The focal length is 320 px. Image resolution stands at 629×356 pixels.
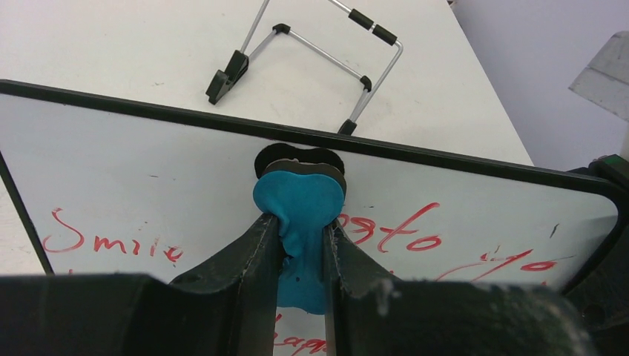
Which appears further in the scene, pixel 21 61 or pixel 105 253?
pixel 21 61

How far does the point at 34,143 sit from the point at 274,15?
387 mm

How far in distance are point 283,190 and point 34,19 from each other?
1.338 feet

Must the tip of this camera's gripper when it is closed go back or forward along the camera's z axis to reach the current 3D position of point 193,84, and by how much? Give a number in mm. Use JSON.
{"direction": "forward", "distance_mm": 224}

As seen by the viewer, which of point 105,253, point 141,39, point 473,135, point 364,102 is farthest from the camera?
point 473,135

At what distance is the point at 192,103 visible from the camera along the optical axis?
0.364m

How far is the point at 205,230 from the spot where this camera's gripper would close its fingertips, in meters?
0.054

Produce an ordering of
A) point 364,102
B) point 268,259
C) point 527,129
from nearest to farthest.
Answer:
point 268,259 < point 364,102 < point 527,129

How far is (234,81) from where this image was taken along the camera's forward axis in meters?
0.385

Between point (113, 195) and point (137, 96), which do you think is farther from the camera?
point (137, 96)

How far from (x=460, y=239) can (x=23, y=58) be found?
0.432 meters

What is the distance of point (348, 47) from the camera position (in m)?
0.480

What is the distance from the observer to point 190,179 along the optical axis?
153 mm

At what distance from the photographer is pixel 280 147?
5.27 inches

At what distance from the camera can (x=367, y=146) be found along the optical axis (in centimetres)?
13.2

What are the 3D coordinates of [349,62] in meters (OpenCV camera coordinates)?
(0.054, -0.174, 0.468)

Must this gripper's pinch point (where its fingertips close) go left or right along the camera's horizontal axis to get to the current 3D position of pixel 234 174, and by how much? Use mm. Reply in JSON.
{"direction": "left", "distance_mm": 31}

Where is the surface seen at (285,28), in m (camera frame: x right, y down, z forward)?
(-0.037, -0.213, 0.444)

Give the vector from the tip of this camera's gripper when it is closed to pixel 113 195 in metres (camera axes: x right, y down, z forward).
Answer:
(-0.095, -0.010, 0.011)

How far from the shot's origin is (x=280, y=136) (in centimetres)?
13.7

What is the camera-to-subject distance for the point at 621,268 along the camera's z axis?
124 millimetres

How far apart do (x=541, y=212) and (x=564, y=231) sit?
16mm

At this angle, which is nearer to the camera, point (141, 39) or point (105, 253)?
point (105, 253)

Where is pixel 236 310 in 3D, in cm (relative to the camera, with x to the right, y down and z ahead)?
(-1.6, 2.7, 6.7)

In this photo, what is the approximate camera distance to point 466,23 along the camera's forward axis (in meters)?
0.638

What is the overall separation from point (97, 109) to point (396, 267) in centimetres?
15.4

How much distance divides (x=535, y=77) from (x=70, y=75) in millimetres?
664
